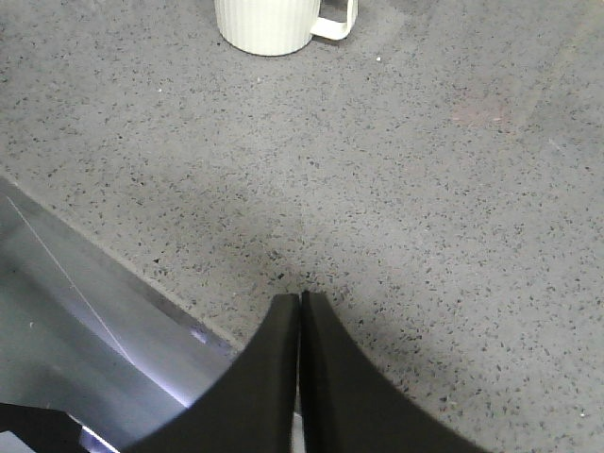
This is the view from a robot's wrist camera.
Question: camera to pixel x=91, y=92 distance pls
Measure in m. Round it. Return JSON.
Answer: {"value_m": 0.30}

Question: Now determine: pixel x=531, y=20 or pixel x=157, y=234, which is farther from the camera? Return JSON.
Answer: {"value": "pixel x=531, y=20"}

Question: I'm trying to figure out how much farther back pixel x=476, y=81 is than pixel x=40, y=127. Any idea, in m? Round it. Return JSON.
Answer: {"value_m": 0.06}

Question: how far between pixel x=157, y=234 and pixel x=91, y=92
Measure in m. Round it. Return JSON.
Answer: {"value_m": 0.12}

